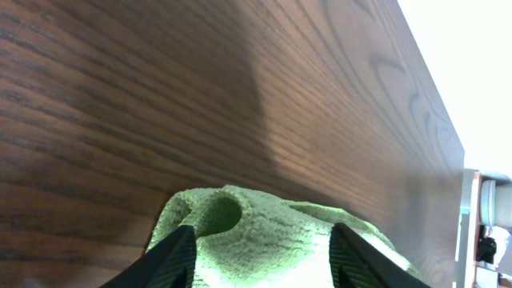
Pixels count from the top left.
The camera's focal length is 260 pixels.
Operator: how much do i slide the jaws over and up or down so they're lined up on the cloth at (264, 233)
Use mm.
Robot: For a straight-on approach to the cloth, shift the end effector 3 mm right and 1 mm up.
